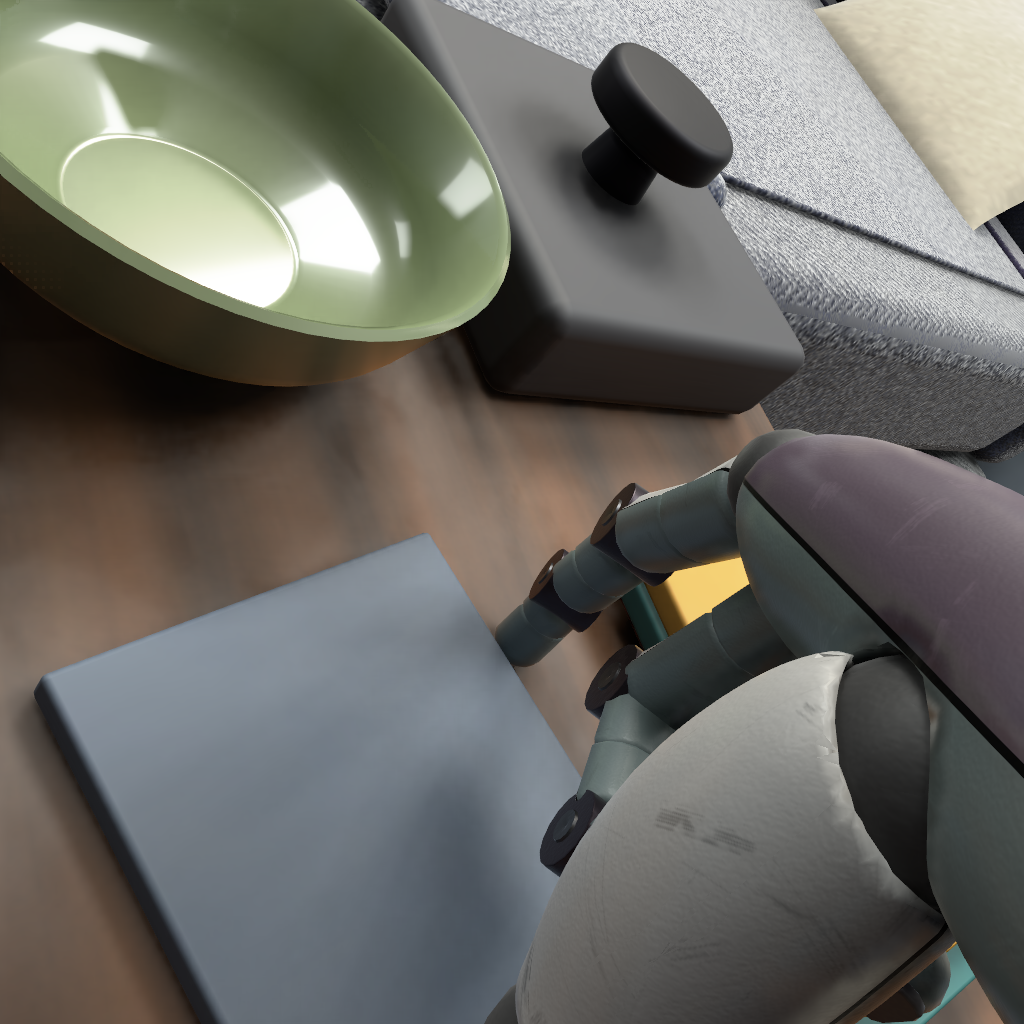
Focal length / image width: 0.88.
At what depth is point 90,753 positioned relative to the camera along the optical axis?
0.500 ft

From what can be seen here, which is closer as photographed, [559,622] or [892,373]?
[559,622]

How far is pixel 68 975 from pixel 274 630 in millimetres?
68

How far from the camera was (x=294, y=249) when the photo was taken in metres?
0.25

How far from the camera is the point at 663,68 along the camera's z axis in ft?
1.01

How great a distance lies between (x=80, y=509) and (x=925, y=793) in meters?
0.17

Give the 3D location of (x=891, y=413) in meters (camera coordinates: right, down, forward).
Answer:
(0.604, -0.157, 1.441)

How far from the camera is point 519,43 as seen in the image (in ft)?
1.11

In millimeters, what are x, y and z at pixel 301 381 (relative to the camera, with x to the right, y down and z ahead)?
(-47, -29, 201)

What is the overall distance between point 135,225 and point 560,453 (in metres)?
0.14

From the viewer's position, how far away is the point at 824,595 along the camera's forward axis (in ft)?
0.31

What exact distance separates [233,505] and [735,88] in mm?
1215

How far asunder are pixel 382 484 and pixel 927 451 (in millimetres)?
1807

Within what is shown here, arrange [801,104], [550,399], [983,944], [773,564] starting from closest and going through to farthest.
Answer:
[983,944]
[773,564]
[550,399]
[801,104]

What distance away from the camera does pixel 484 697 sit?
0.682 feet

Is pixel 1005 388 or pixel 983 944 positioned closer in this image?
pixel 983 944

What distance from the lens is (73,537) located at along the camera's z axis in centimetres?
17.9

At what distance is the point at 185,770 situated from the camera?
6.30 inches

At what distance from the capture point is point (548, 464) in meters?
0.28

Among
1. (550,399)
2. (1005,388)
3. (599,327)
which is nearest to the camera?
(599,327)

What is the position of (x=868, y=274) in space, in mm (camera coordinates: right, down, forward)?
(461, -307, 1169)

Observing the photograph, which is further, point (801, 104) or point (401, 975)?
point (801, 104)

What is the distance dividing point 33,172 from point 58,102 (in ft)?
0.09
